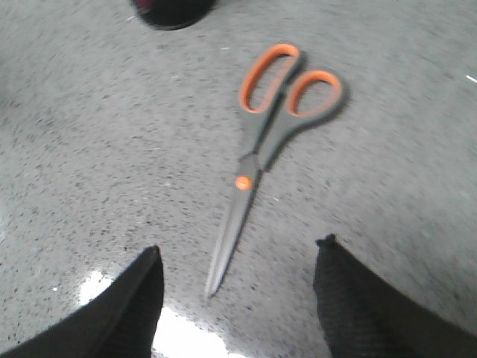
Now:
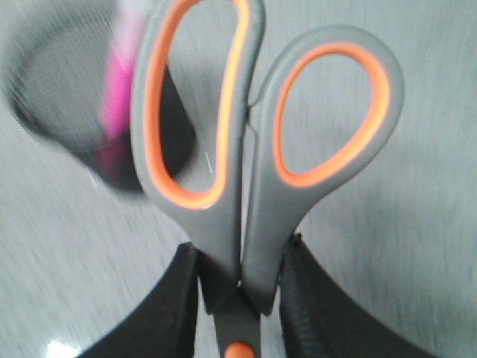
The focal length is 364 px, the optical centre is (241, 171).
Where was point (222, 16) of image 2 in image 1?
out of view
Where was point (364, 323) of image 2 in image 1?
on the gripper
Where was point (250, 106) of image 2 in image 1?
moved
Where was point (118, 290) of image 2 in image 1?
[156, 90]
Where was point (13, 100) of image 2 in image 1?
out of view
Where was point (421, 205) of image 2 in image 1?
[422, 30]
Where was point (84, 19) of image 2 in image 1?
out of view
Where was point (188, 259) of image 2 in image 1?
on the gripper
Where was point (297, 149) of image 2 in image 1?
out of view
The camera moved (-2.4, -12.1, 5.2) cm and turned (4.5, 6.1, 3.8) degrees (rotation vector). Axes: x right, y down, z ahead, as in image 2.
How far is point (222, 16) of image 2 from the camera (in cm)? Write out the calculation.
Match in image 1: out of view, so can't triangulate
Depth by eye ≈ 34.9 cm
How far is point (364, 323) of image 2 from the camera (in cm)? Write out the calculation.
Match in image 1: it moves with the camera, so can't triangulate
Depth by eye ≈ 7.0 cm
